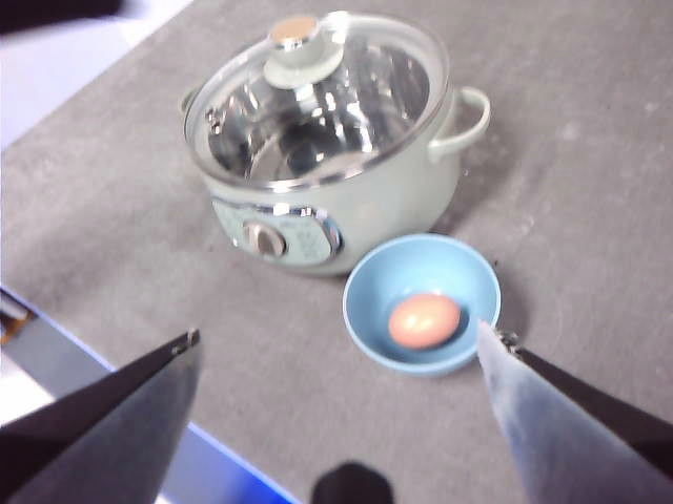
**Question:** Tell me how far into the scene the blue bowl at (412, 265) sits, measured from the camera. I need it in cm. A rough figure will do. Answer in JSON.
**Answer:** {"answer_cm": 41}

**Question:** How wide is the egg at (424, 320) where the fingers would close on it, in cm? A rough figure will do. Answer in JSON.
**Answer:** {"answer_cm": 5}

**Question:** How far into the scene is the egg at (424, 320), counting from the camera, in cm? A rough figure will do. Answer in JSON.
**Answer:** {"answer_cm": 37}

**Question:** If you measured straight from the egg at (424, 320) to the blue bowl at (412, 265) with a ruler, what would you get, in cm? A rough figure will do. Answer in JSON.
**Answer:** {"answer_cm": 6}

